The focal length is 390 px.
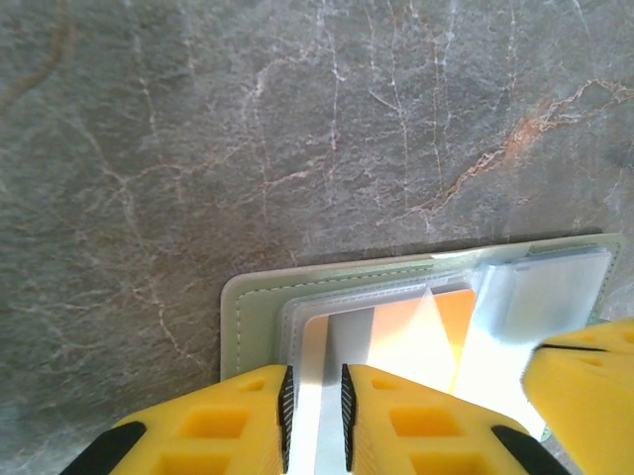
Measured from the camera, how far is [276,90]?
0.075 metres

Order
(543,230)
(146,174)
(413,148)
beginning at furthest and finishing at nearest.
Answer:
(543,230) → (413,148) → (146,174)

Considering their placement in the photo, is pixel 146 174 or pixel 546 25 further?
pixel 546 25

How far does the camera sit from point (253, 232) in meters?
0.083

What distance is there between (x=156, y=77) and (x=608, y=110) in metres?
0.138

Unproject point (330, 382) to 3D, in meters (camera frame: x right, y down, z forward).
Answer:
(0.005, 0.038, 0.101)

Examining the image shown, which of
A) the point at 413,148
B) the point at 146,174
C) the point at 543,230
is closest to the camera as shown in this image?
the point at 146,174

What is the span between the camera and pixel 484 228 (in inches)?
4.64

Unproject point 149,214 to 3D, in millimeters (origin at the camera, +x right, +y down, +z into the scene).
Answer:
(-30, -4, 72)

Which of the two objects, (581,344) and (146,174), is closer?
(146,174)

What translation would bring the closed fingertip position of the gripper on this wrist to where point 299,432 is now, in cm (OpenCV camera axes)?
(-0.5, 1.7, 1.0)

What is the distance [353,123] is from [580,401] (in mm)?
90

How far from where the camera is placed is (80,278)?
2.77 inches

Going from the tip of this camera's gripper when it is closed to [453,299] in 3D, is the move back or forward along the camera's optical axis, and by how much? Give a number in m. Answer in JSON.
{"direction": "forward", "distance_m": 0.018}

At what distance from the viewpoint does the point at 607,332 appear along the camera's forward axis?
117mm

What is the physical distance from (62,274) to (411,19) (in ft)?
0.281

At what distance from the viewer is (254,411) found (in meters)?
0.068

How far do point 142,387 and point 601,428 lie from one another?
0.353 feet

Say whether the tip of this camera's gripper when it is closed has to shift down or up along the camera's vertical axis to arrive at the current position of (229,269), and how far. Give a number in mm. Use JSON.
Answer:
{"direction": "up", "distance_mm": 28}

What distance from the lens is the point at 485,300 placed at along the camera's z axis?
4.85 inches

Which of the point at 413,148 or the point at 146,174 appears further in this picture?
the point at 413,148

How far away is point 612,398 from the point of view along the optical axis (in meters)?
0.090

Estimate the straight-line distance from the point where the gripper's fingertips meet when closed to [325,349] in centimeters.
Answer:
0.8

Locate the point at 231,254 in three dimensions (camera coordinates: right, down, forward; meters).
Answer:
(-0.017, 0.003, 0.083)

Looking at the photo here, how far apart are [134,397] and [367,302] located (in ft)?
0.189

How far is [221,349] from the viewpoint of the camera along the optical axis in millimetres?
90
